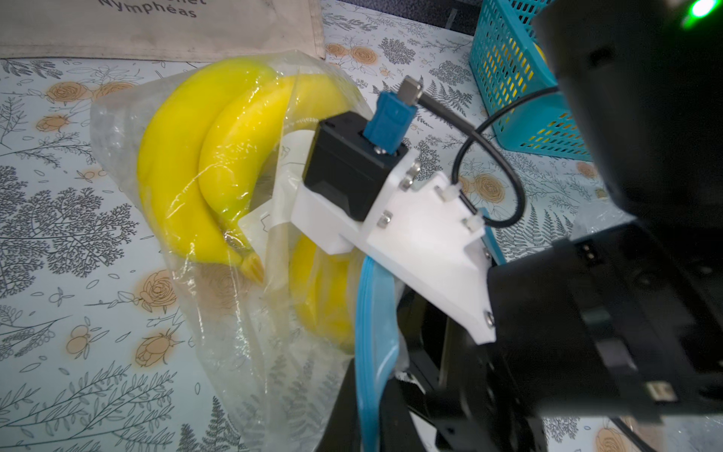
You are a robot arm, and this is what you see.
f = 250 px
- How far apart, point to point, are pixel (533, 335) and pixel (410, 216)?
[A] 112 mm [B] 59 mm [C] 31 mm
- B
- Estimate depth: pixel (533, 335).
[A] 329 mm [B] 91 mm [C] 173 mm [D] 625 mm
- B
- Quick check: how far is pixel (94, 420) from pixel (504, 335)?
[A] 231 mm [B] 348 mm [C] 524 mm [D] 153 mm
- A
